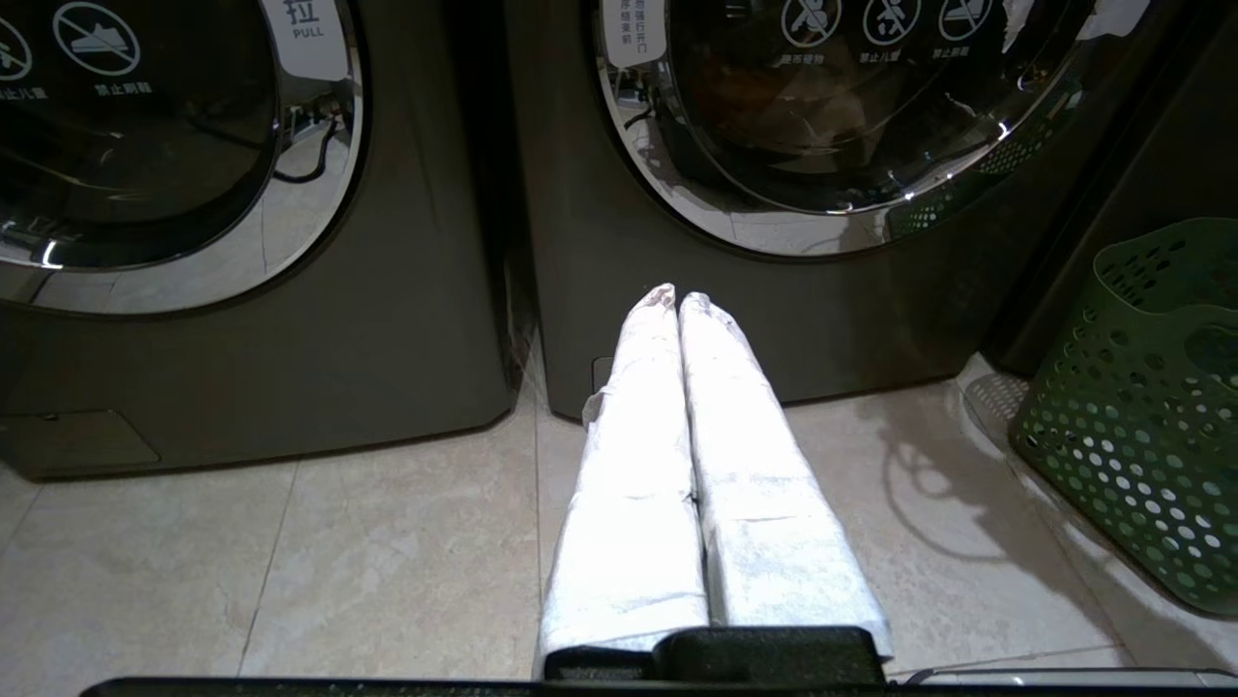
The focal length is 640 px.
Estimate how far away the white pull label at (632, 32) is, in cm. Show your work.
Physical span ≈ 5.3 cm
Edge pixels: (604, 34), (665, 30)
Span in the image = √((665 − 604)² + (34 − 30)²) = 61 px
Distance = focal length × physical span / span in the image = 640 × 5.3 / 61 = 55.6 cm
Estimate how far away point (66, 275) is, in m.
0.628
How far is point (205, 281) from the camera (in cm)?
65.9
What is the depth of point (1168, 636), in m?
0.727
